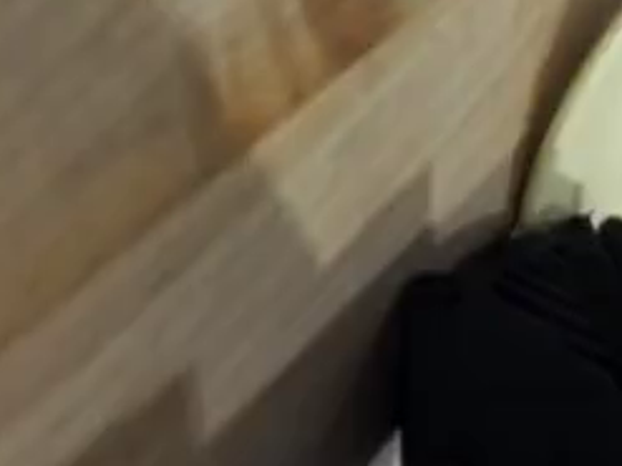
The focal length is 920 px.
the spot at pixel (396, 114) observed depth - 12.9 centimeters.
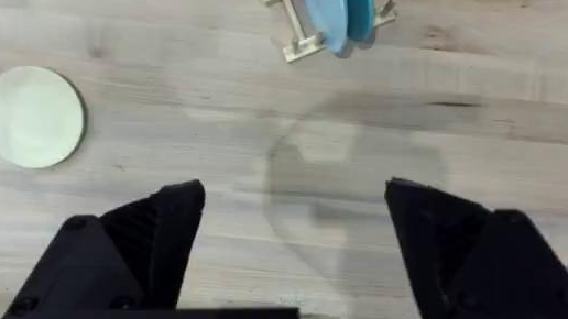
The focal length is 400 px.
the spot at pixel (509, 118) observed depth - 45.0 centimeters.
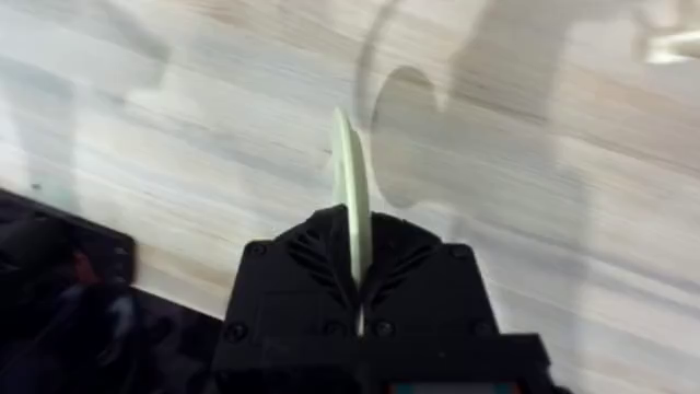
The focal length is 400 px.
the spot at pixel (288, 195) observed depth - 36.7 centimeters.
